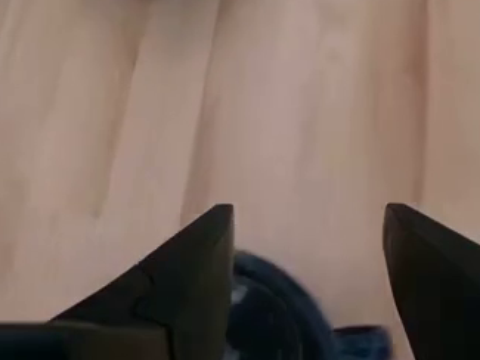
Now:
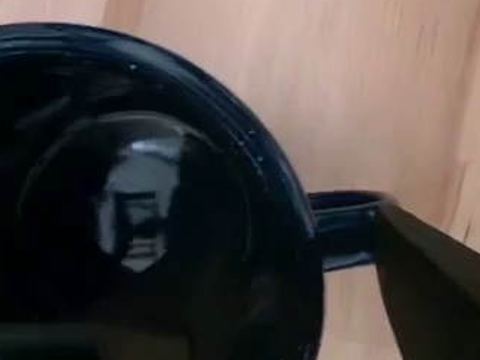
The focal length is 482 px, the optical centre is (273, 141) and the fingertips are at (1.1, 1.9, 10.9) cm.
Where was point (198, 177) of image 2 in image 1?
[252, 322]
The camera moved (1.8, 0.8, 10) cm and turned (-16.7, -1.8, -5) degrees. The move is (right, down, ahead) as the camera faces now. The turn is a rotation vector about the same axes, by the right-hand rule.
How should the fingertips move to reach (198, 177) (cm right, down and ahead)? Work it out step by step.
Match in image 1: (252, 322)
Lens distortion: small
Without the rotation = (252, 322) rotated by (16.7, 1.8, 5) degrees = (259, 172)
Disparity in x = 259 - 198 = 61 px
Pixels from centre = 259 - 273 = -14 px
Depth = (focal length * move right - pixels from centre * move ahead) / disparity = (482 * 1.8 - (-14) * 10) / 61 = (867.6 - (-140)) / 61 = 1007.6 / 61 = 16.5 cm
Right of the camera = (x - centre x) * depth / focal length = (198 - 273) * 16.5 / 482 = -2.6 cm
Down from the camera = (y - centre y) * depth / focal length = (177 - 141) * 16.5 / 482 = 1.2 cm
From the fingertips = (right, down, depth) - fingertips = (-2.6, 1.2, 16.5) - (1.1, 1.9, 10.9) = (-3.7, -0.7, 5.6) cm
Between the fingers? no
